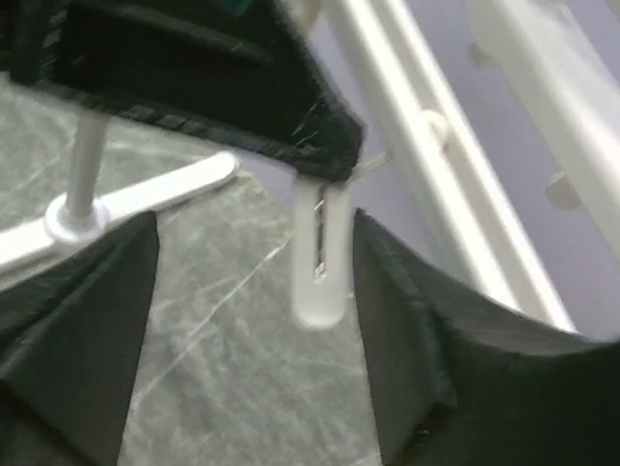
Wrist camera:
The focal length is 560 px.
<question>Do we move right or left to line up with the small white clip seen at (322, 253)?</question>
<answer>From what I can see, right.</answer>
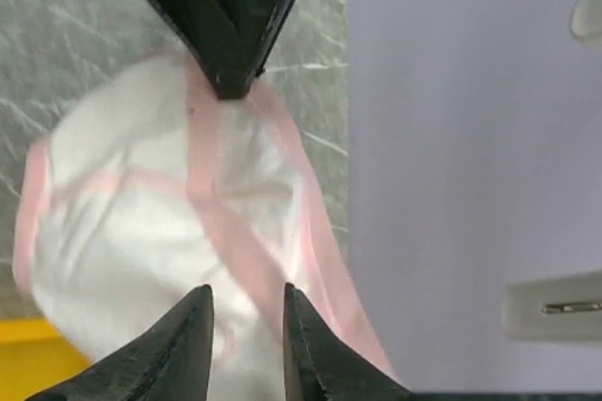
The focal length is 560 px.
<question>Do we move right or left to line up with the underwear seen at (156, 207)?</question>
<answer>From what I can see, left.</answer>
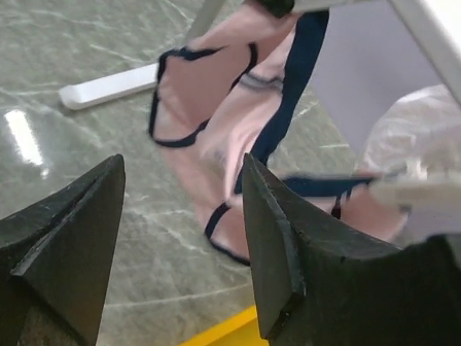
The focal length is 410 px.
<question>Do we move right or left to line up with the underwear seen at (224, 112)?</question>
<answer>From what I can see, right.</answer>
